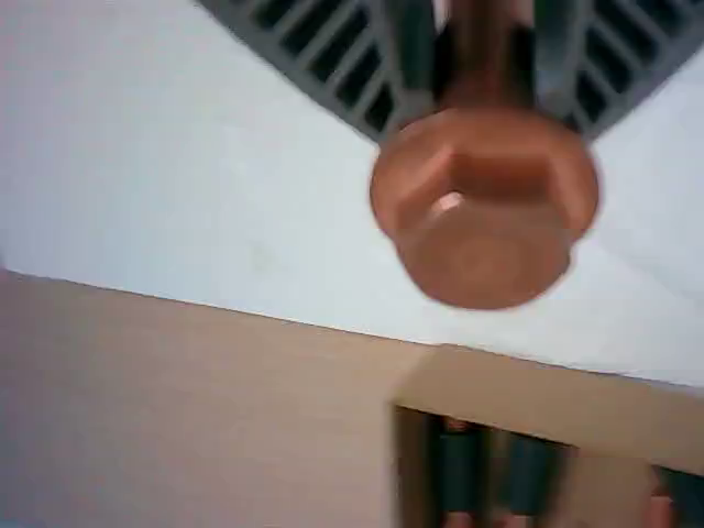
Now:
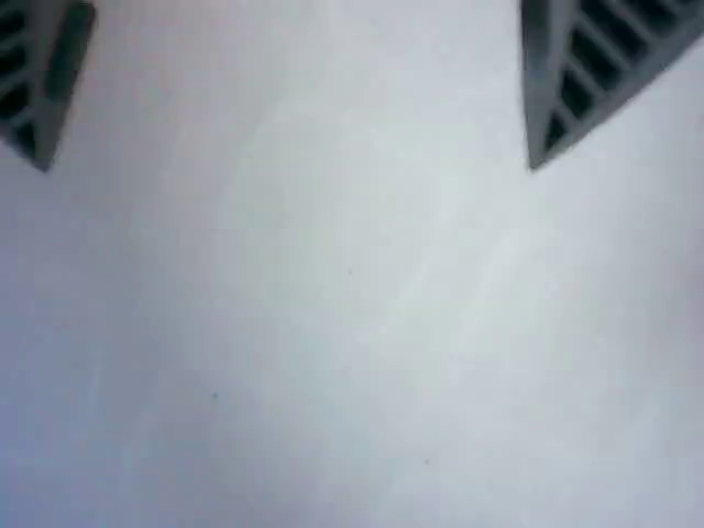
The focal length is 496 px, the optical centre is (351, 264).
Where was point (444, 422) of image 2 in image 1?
out of view
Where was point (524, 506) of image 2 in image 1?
out of view
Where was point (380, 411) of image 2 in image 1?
out of view
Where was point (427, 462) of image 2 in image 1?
out of view
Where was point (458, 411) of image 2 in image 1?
out of view
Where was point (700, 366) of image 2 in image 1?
out of view
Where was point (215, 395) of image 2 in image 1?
out of view
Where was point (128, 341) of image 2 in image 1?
out of view
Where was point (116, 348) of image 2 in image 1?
out of view
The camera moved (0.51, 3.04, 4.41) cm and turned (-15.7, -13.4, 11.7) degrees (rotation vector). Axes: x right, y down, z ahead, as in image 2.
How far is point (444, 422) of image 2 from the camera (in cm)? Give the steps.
In image 1: out of view, so can't triangulate
Depth by eye ≈ 26.3 cm
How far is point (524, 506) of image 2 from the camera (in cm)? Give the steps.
In image 1: out of view, so can't triangulate
Depth by eye ≈ 25.5 cm
